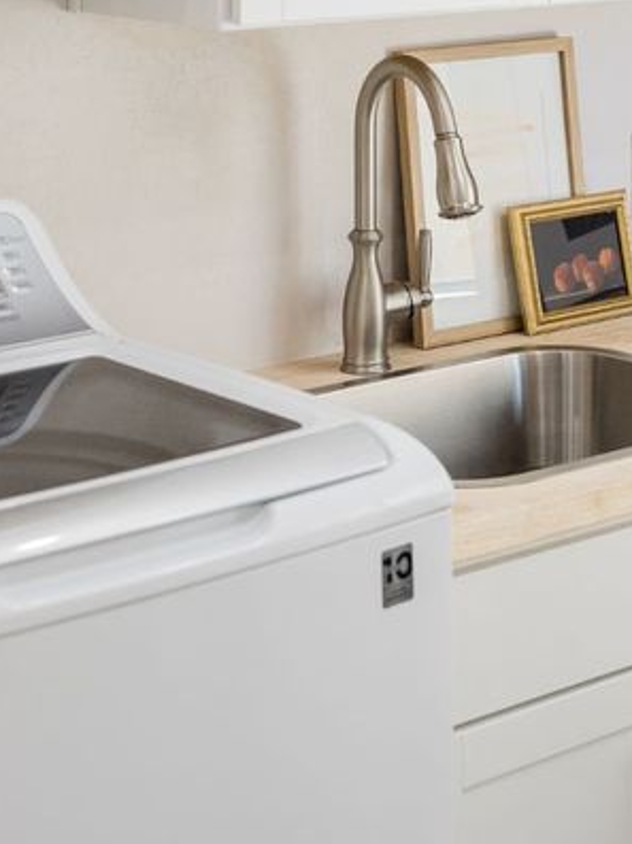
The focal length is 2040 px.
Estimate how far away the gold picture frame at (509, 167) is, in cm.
259.8
